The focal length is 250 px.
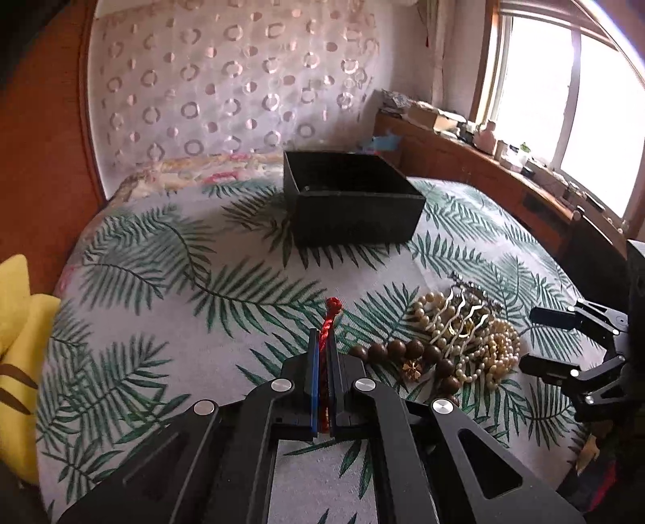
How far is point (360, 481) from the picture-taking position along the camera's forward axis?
0.099 metres

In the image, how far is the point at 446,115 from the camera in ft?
4.384

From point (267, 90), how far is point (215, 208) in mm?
1818

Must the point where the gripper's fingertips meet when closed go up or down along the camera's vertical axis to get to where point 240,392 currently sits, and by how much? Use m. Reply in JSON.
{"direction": "down", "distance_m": 0.036}

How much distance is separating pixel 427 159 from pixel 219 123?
1575 mm

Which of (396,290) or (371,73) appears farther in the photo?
(371,73)

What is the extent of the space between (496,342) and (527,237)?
29.1 cm

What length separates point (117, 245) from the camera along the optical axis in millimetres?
210

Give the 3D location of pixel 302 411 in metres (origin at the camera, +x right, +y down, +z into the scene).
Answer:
(-0.006, 0.043, 0.069)

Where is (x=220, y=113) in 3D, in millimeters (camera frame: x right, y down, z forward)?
(-775, -1223, 1478)

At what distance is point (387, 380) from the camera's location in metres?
0.147

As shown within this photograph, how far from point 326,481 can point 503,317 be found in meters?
0.210

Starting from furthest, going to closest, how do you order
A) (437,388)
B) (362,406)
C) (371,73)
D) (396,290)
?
(371,73), (396,290), (437,388), (362,406)

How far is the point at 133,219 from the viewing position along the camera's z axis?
0.247 m

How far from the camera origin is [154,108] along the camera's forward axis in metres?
1.221

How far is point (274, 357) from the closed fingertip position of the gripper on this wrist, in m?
0.042

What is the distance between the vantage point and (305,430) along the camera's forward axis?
0.209ft

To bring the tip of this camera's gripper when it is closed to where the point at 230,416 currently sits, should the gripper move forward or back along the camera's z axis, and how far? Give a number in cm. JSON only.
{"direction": "back", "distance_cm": 6.5}

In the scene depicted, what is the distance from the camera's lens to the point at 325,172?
0.980 feet

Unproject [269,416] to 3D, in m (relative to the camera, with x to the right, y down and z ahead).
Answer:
(-0.015, 0.041, 0.062)

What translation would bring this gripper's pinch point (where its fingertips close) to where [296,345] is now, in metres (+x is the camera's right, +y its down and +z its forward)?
(-0.017, 0.013, 0.030)

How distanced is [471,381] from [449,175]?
1.607 m

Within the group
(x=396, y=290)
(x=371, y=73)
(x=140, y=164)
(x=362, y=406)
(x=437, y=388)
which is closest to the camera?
(x=362, y=406)

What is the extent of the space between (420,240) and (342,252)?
3.86 inches

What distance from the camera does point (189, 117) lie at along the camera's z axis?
55.26 inches

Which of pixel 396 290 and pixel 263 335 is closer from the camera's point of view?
pixel 263 335

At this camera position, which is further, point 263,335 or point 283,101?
point 283,101
